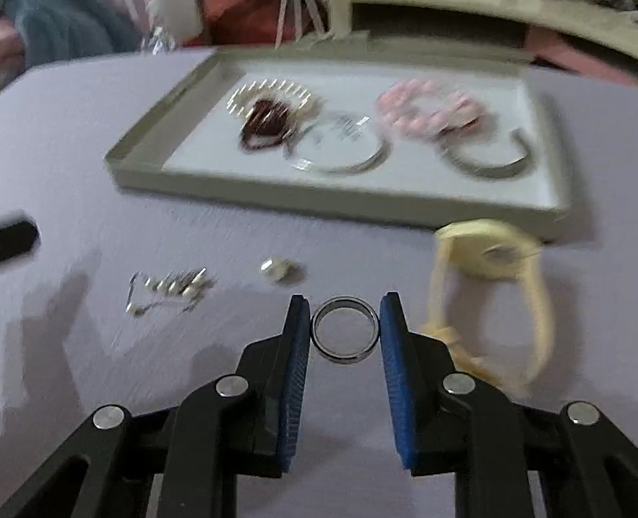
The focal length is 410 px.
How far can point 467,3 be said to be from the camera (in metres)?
0.558

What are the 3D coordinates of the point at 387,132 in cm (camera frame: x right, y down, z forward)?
(5.0, -9.3, 28.9)

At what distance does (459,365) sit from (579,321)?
0.076 metres

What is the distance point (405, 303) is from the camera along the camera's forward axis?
19.7 centimetres

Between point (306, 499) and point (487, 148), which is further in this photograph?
point (487, 148)

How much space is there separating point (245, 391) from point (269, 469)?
0.055ft

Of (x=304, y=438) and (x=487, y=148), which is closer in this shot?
(x=304, y=438)

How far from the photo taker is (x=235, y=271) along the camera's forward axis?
22.1 cm

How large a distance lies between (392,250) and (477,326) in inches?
2.45

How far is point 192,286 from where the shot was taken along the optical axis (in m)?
0.216

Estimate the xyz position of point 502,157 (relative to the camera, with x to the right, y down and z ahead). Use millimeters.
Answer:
(127, -68, 257)

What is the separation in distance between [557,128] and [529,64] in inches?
18.61

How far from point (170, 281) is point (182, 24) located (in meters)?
0.622

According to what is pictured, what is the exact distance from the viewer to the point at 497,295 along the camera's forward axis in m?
0.192

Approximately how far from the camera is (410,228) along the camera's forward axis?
0.744 ft

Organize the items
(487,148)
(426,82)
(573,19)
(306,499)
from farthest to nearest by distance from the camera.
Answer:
(573,19)
(426,82)
(487,148)
(306,499)

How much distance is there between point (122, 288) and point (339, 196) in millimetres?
135

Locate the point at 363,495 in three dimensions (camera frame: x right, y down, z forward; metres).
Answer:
(0.016, 0.094, 0.142)

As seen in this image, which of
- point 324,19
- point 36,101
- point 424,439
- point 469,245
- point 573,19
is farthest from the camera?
point 324,19

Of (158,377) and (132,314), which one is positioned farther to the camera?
(132,314)

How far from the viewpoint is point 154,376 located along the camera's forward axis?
183 mm

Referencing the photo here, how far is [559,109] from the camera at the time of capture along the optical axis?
0.295 meters

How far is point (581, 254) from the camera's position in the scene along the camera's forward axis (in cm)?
20.1
